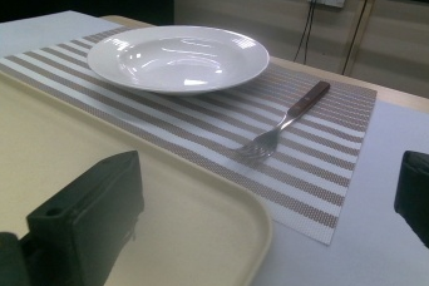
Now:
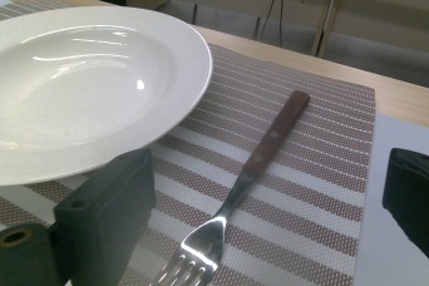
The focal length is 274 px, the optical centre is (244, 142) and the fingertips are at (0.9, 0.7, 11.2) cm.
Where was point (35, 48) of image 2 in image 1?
[165, 43]
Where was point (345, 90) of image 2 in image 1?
[355, 89]
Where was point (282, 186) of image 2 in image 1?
[312, 124]
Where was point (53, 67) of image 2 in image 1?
[171, 55]
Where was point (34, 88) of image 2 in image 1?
[161, 63]
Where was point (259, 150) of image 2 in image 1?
[298, 104]
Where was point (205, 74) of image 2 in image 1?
[263, 65]
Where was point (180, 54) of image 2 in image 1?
[246, 54]
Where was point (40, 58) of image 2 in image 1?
[165, 49]
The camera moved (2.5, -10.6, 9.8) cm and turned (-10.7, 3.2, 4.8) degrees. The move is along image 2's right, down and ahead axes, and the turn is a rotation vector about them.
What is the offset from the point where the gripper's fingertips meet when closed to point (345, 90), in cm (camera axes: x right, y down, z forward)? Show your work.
In image 1: (355, 89)
Lens distortion: small
Without the rotation = (355, 89) rotated by (10.7, -3.2, -4.8) degrees = (336, 26)
Shift in y = 26 - 90 = -64 px
Pixels from centre = 26 - 142 = -116 px
Depth = (focal length · move down - pixels from centre · move ahead) / shift = (274 · (-10.6) - (-116) · 9.8) / (-64) = (-2904.4 - (-1136.8)) / (-64) = -1767.6 / (-64) = 27.6 cm
Right of the camera = (x - centre x) · depth / focal length = (345 - 244) · 27.6 / 274 = 10.2 cm
Down from the camera = (y - centre y) · depth / focal length = (90 - 142) · 27.6 / 274 = -5.2 cm
From the fingertips = (right, down, depth) - fingertips = (10.2, -5.2, 27.6) - (0.9, 0.7, 11.2) = (9.3, -5.9, 16.4) cm
If I closed now, would that point be between the fingertips? no
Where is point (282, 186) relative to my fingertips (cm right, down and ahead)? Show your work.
In image 1: (312, 124)
Lens distortion: small
Without the rotation = (312, 124) rotated by (10.7, -3.2, -4.8) degrees = (294, 67)
Shift in y = 67 - 186 = -119 px
Pixels from centre = 67 - 142 = -75 px
Depth = (focal length · move down - pixels from centre · move ahead) / shift = (274 · (-10.6) - (-75) · 9.8) / (-119) = (-2904.4 - (-735)) / (-119) = -2169.4 / (-119) = 18.2 cm
Right of the camera = (x - centre x) · depth / focal length = (282 - 244) · 18.2 / 274 = 2.5 cm
Down from the camera = (y - centre y) · depth / focal length = (186 - 142) · 18.2 / 274 = 2.9 cm
From the fingertips = (right, down, depth) - fingertips = (2.5, 2.9, 18.2) - (0.9, 0.7, 11.2) = (1.6, 2.2, 7.0) cm
If I closed now, would that point be between the fingertips? no
